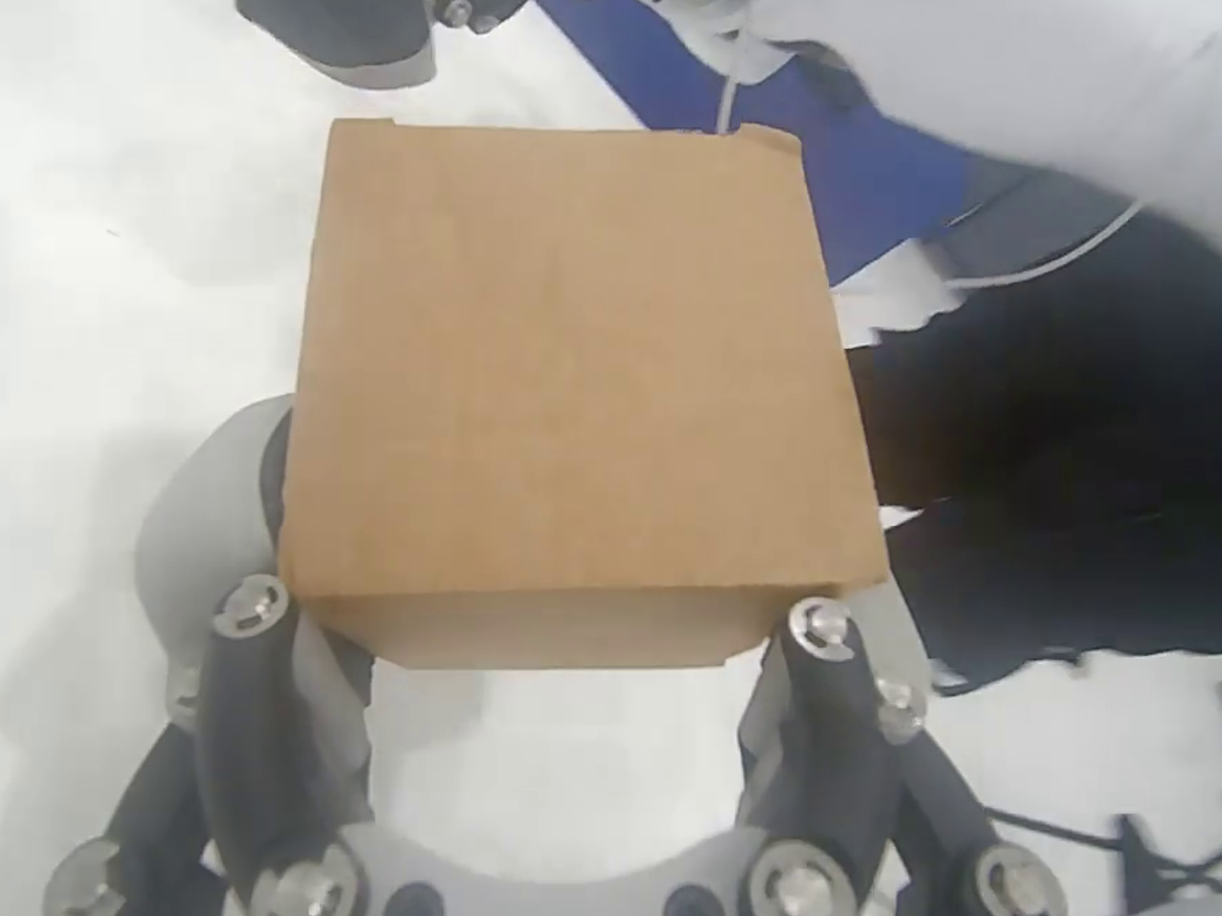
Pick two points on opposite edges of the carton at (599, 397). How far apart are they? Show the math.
Actual span ≈ 7.9 cm
Edges: (296, 393), (855, 401)
Apparent span = √((855 - 296)² + (401 - 393)²) = 559 px
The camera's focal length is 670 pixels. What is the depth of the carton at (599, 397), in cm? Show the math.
Distance from the camera = focal length · actual span / apparent span = 670 · 7.9 / 559 = 9.5 cm
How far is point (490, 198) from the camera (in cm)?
10.3
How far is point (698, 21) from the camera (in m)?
0.250
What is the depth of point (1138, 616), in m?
0.528
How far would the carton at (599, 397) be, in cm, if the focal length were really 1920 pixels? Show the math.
Distance from the camera = focal length · actual span / apparent span = 1920 · 7.9 / 559 = 27.1 cm
